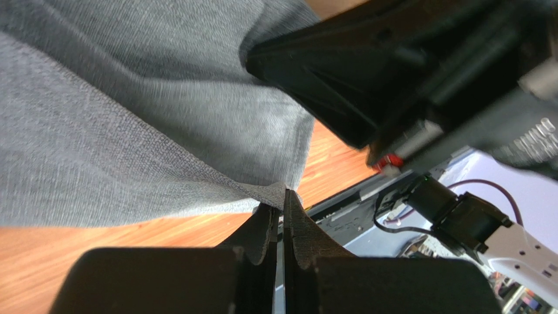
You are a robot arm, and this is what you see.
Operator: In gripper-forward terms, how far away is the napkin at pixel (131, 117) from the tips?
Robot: 0.017 m
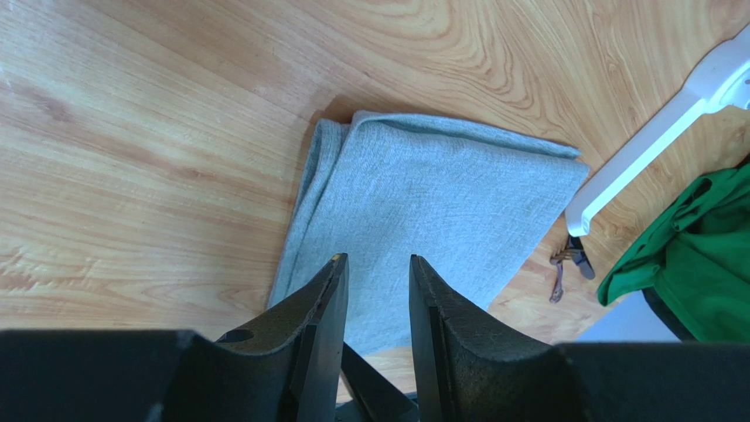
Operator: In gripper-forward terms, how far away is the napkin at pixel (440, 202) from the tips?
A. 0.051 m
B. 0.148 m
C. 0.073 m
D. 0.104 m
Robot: D
